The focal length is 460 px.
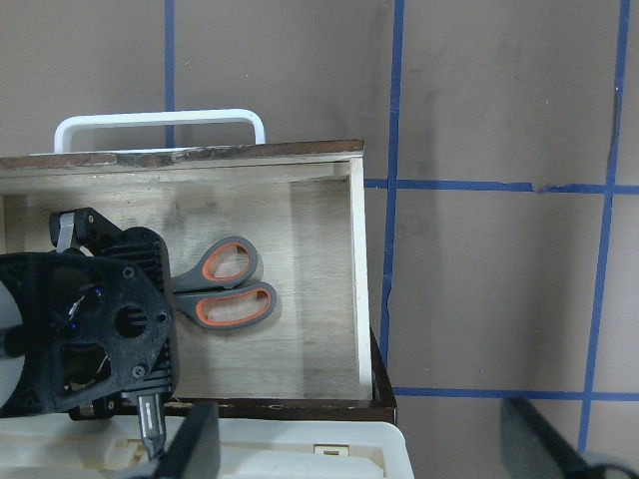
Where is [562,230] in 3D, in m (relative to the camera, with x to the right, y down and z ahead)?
(0.266, -0.011, 0.512)

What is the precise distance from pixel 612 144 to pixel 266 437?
46.6cm

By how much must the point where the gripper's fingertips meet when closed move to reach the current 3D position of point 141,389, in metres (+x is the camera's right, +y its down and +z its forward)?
(-0.106, 0.021, 0.082)

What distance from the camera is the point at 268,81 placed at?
1.635 ft

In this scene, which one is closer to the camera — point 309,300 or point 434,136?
point 309,300

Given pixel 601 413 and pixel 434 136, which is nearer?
pixel 434 136

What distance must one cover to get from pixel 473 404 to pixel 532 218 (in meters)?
0.223

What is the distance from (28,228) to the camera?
1.328 ft

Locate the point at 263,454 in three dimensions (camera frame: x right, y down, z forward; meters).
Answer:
(-0.036, 0.132, 0.285)

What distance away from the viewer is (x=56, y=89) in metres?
0.502

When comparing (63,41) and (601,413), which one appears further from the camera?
(601,413)

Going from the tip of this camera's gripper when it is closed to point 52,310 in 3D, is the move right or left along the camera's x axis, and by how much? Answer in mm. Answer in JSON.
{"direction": "left", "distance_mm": 139}

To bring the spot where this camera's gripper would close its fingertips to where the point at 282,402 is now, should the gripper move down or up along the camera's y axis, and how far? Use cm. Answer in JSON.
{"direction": "down", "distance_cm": 5.8}

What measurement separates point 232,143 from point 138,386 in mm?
322

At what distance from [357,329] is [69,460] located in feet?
0.676

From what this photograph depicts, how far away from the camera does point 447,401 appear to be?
21.09 inches

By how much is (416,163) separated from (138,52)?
322mm

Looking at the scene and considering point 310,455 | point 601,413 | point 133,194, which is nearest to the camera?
point 310,455

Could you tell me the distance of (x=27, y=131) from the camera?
50.7cm

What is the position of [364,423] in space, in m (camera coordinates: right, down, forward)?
(0.029, 0.124, 0.313)

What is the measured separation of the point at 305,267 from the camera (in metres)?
0.402

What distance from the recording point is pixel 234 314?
0.404 metres

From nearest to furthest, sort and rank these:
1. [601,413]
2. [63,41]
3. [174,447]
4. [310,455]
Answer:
[174,447] → [310,455] → [63,41] → [601,413]

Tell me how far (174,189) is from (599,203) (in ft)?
1.460

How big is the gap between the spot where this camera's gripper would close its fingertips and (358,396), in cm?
20.7

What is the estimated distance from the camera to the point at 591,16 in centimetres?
48.7

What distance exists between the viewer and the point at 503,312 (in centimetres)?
52.3
